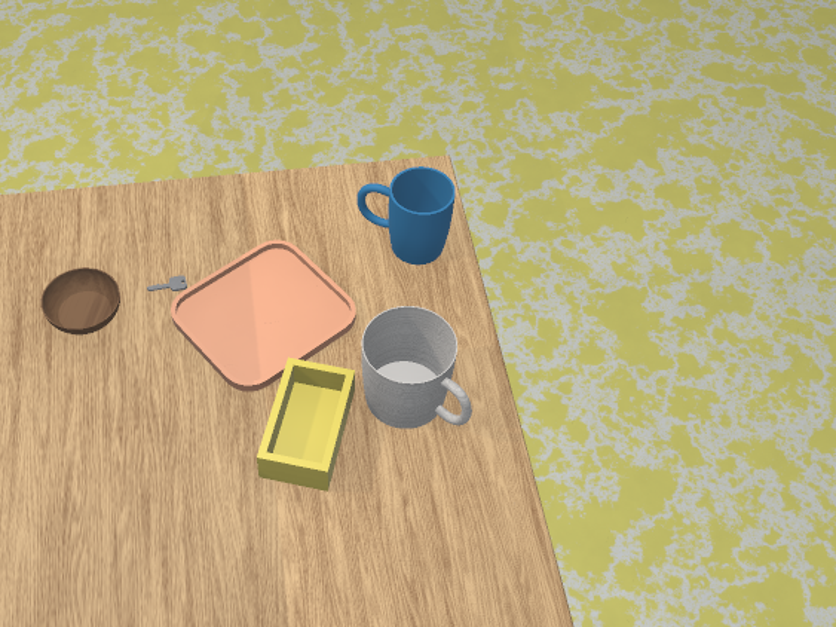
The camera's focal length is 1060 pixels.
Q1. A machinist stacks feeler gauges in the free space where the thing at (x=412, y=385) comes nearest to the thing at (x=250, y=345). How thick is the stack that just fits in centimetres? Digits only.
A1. 5.7

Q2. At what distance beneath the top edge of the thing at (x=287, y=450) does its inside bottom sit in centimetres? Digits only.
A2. 3.1

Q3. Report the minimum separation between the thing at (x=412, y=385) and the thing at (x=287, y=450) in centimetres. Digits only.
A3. 0.8

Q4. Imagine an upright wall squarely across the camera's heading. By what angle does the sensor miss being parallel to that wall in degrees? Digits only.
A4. 52

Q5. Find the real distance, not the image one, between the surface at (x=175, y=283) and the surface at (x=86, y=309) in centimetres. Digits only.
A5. 10.1

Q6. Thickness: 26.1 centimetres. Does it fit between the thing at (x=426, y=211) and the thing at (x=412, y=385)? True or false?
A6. false

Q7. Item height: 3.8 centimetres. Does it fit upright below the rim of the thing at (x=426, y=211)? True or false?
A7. true

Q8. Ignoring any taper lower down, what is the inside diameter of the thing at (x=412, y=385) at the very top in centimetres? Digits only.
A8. 9.0

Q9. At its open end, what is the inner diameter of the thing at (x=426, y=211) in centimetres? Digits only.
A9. 6.6

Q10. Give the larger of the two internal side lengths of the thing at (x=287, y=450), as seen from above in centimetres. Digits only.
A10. 10.4

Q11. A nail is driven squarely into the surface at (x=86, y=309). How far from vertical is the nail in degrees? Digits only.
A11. 0

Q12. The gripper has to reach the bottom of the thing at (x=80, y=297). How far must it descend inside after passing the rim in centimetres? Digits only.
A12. 2.4

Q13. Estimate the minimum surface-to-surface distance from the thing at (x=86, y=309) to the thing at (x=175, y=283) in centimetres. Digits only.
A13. 3.6

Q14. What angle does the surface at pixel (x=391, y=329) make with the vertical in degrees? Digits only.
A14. 2

